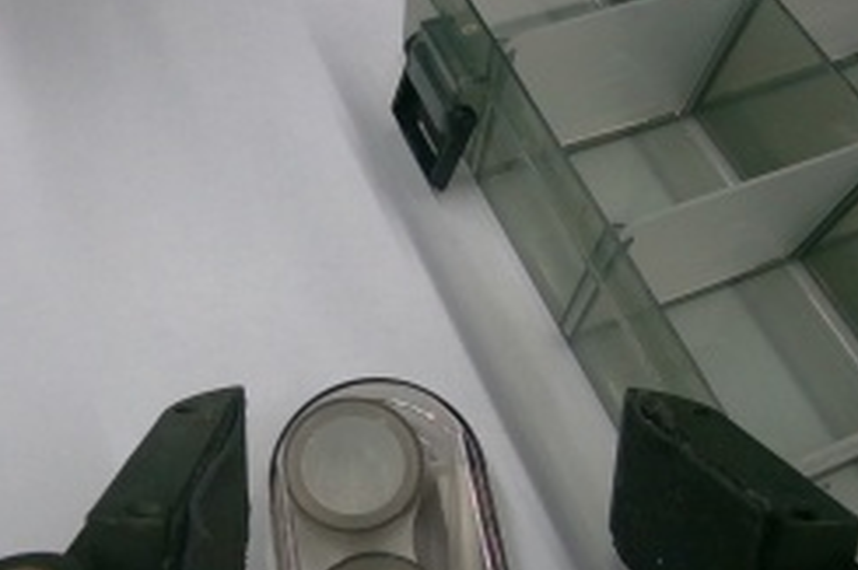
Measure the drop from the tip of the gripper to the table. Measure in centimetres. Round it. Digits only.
5
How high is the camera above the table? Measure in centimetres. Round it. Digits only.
15
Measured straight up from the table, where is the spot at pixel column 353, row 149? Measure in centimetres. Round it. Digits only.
0
